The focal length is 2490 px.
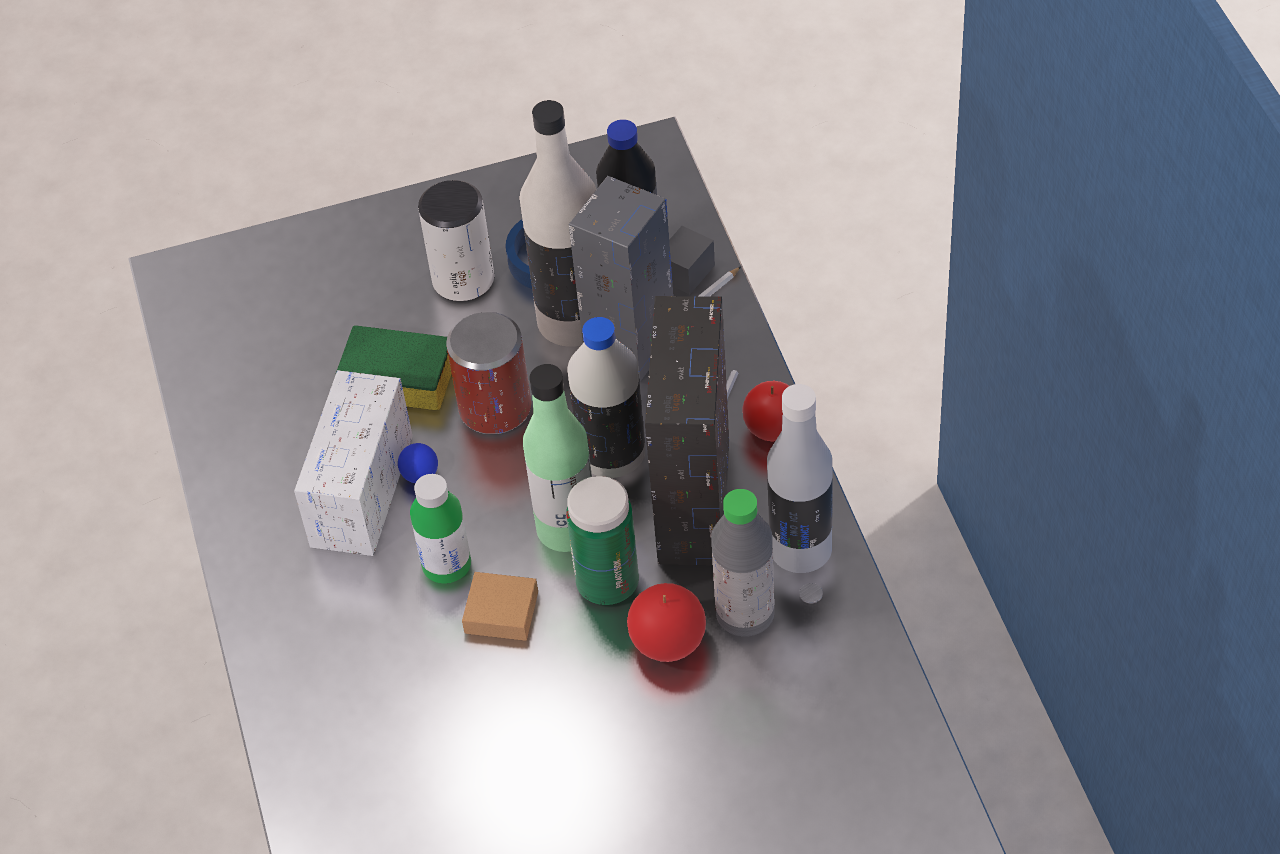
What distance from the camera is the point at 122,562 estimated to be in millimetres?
3481

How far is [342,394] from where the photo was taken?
2.422m

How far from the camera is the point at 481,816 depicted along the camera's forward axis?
223.2cm

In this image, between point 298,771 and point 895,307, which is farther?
point 895,307

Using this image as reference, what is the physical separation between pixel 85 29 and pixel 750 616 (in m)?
2.283

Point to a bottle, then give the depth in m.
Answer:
(607,400), 2.362 m

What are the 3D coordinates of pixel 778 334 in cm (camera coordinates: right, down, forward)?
(20.4, -13.6, 366.7)

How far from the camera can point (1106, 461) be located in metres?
2.727

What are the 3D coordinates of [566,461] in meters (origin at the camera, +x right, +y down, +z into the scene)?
(-0.068, 0.032, 2.297)

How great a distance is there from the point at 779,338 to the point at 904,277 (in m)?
0.220

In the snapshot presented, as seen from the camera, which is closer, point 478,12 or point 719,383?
point 719,383

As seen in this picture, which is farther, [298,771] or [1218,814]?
[1218,814]

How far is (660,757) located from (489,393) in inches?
16.35

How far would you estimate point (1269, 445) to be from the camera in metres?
2.260

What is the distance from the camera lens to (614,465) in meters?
2.442

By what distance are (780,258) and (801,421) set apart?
1565 millimetres

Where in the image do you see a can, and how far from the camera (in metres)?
[456, 240], 2.533 metres

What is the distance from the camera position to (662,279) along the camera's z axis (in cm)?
247.8

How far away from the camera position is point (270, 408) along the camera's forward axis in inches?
99.91
